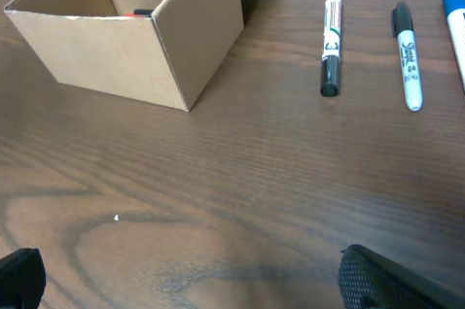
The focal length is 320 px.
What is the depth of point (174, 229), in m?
0.23
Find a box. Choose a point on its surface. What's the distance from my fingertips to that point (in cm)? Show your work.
Where the fingertips would meet: at (187, 271), depth ≈ 9.5 cm
Box: at (146, 58), depth ≈ 26.0 cm
Forward = object depth − fingertip depth = 26.0 − 9.5 = 16.5 cm
Right of the fingertips ≈ -3.4 cm
Down from the fingertips ≈ -11.4 cm
Total distance = √(forward² + right² + down²) = √(16.5² + (-3.4)² + (-11.4)²) = 20.3 cm
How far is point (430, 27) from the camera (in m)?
0.28
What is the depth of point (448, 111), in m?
0.23
